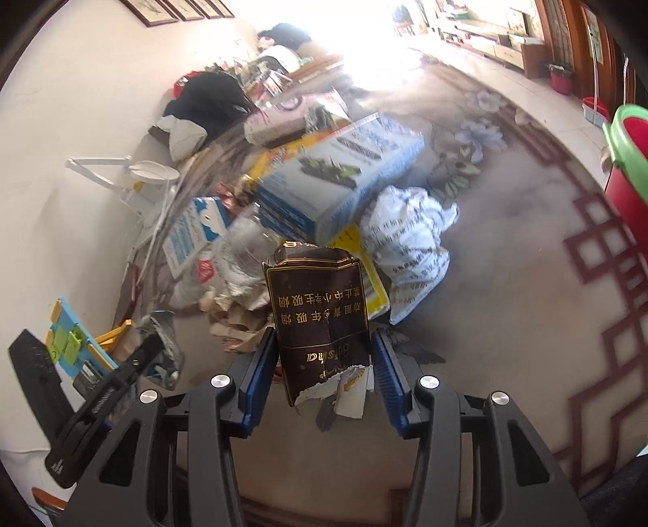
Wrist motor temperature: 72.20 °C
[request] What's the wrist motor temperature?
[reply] 72.20 °C
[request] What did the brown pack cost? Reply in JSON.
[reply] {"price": null, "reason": "can't tell from the photo"}
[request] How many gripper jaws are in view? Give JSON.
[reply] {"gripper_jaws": 2}
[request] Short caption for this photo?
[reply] Gripper at a cluttered table
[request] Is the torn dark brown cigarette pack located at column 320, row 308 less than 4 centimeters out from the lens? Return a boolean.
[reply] false
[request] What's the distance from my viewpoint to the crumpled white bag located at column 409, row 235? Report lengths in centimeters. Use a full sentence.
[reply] The camera's distance to the crumpled white bag located at column 409, row 235 comes out to 12.3 centimeters.
